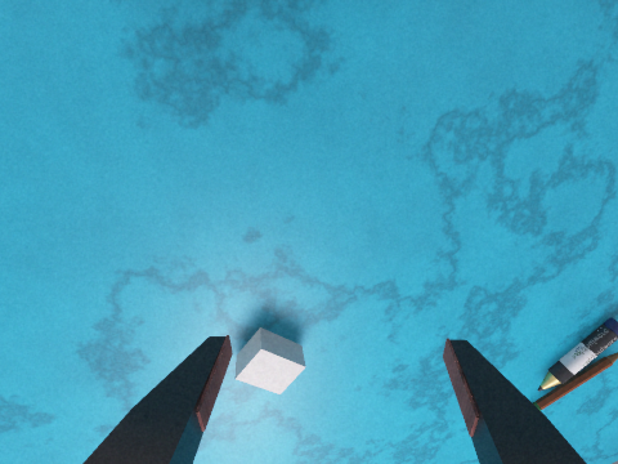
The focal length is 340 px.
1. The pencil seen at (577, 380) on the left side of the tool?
No.
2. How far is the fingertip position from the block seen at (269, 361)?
11.7 cm.
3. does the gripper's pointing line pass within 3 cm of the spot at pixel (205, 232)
No.
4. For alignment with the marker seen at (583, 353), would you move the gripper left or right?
Right.
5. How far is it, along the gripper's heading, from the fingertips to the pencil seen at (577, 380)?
14.9 cm.
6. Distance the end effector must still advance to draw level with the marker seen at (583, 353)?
14.0 cm.
